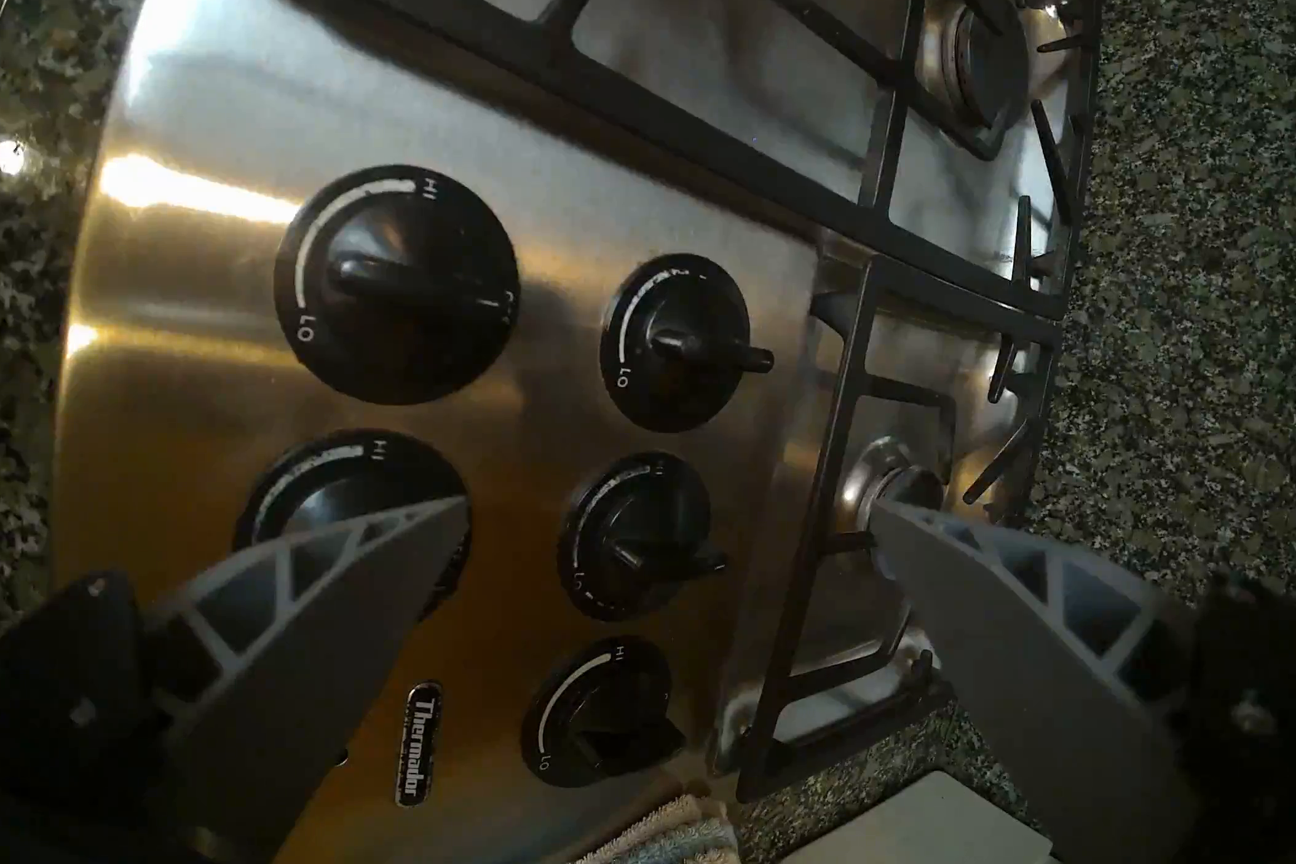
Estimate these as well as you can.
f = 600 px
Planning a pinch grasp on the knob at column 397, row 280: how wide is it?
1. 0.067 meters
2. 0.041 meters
1. 0.067 meters
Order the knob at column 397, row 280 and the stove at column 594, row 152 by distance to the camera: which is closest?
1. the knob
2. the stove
1. the knob
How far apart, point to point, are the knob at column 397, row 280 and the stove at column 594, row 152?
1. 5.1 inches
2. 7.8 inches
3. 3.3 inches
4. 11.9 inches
3. 3.3 inches
